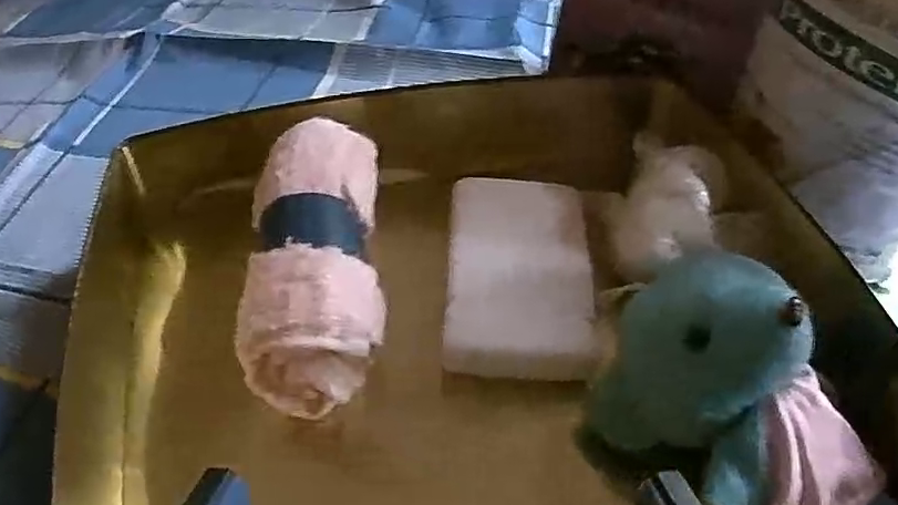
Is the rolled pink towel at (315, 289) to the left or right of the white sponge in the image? left
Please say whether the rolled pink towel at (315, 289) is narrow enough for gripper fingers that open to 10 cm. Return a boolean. true
